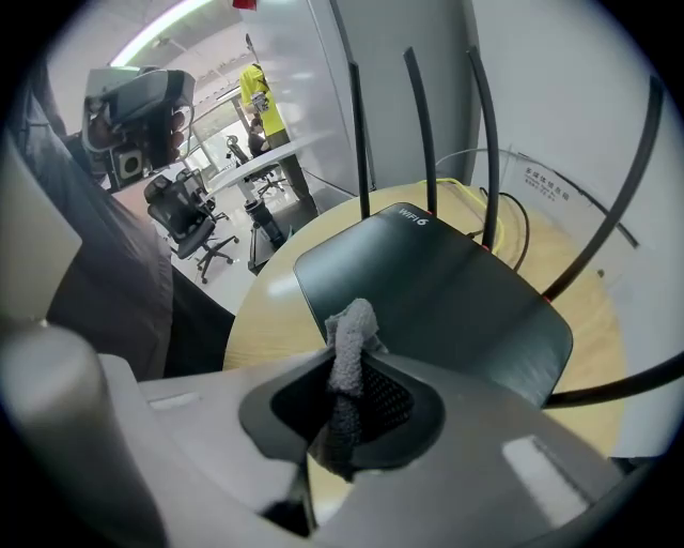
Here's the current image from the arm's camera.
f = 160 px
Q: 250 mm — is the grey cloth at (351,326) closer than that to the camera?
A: Yep.
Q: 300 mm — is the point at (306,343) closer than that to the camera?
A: Yep.
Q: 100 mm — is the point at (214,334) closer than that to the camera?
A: Nope.
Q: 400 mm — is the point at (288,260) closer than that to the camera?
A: Yep.
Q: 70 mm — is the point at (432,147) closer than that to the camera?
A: Nope.
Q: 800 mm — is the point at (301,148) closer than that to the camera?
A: Yep.
